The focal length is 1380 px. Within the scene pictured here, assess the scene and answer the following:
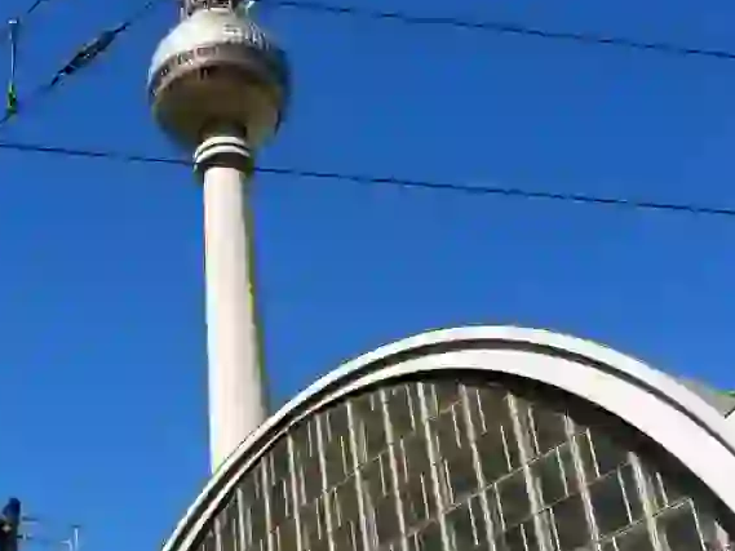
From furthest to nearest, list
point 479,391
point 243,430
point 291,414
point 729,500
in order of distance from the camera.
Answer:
point 243,430 → point 291,414 → point 479,391 → point 729,500

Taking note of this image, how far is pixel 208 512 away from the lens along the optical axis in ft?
156

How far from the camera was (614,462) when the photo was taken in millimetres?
32262

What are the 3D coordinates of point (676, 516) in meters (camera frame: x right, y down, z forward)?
(6.69, 5.25, 30.36)

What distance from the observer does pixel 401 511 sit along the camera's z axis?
38645 millimetres

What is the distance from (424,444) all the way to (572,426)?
6.12 metres

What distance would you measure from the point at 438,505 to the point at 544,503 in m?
4.29

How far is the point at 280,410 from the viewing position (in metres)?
45.6

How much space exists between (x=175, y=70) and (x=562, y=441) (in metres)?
50.9

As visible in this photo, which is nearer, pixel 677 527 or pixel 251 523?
pixel 677 527

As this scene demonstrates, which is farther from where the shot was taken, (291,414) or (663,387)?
(291,414)

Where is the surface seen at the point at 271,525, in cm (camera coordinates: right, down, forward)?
(-310, 812, 4457)

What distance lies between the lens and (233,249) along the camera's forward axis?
72.5 metres

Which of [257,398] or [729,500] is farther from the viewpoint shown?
[257,398]

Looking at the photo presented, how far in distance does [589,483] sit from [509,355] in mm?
4587

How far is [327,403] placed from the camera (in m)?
43.4

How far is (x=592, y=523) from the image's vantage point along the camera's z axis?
32114 mm

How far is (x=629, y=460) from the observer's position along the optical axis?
1257 inches

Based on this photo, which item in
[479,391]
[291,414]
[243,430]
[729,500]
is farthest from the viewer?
[243,430]

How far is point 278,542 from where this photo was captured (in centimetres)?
4401

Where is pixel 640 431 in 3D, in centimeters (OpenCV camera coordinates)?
(616, 355, 3166)

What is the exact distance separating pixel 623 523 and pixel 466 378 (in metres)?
7.71

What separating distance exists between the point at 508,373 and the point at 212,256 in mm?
38876
